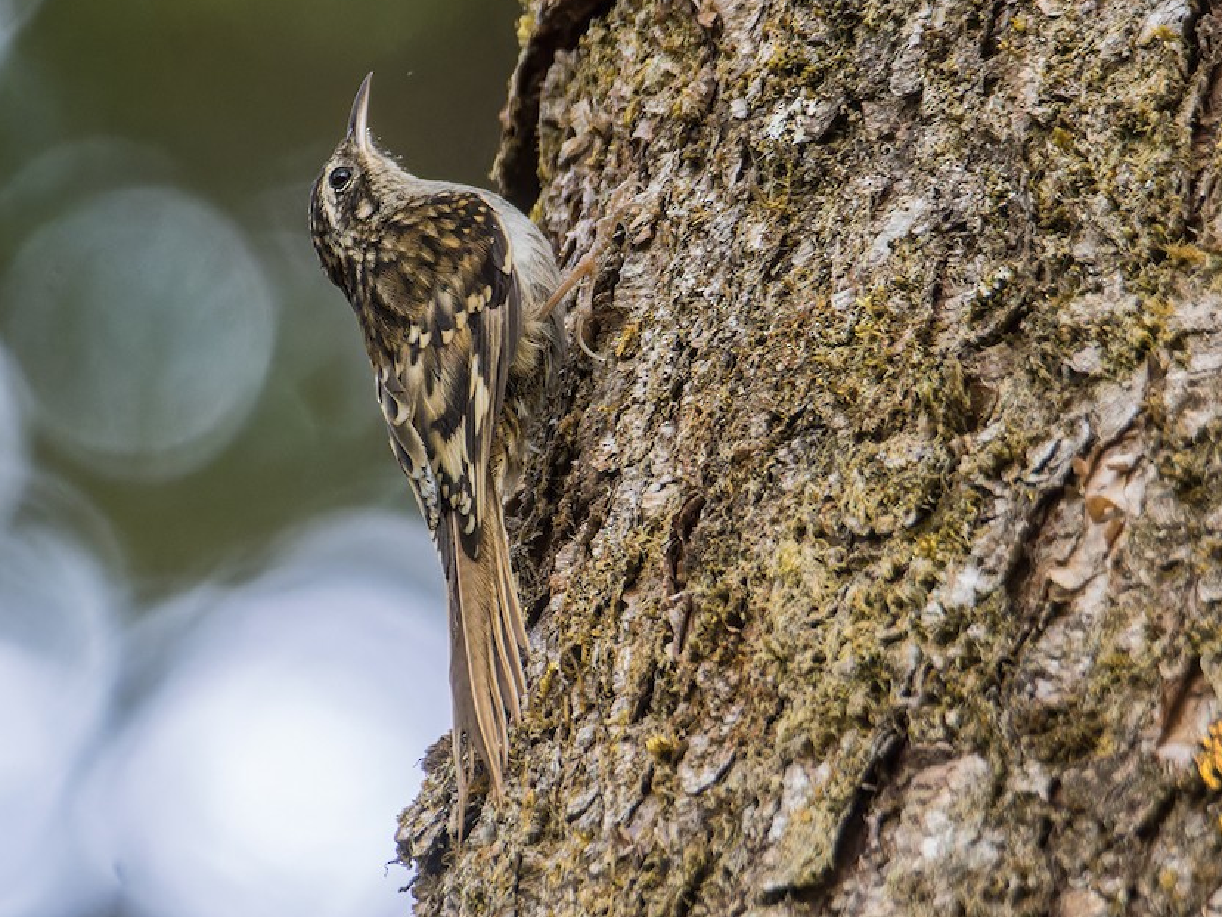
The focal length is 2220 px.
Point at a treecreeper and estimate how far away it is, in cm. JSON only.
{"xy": [450, 393], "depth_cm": 36.0}
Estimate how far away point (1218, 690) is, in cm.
21.9
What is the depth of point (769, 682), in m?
0.244
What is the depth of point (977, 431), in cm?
24.3
